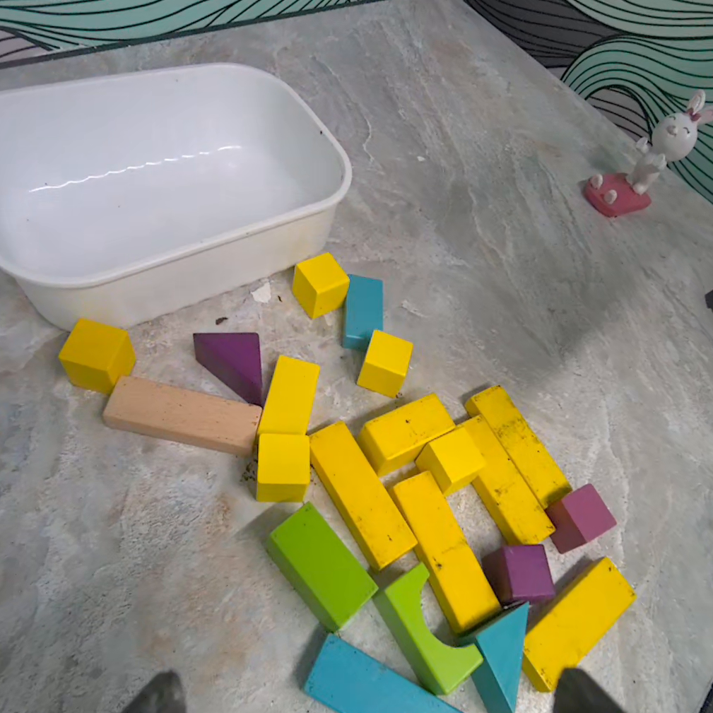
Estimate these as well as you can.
(1) How far sideways must you move the gripper to be aligned with the white bin at 177,277 (inches)? Roughly is fine.
Solution: left 5 inches
(2) I need the distance from the fingertips to the teal bar at 386,706. Give it in inches. Roughly is fine.
Solution: 7 inches
(3) Camera-to-white bin at 177,277 range (inches)? Roughly is fine.
Solution: 12 inches
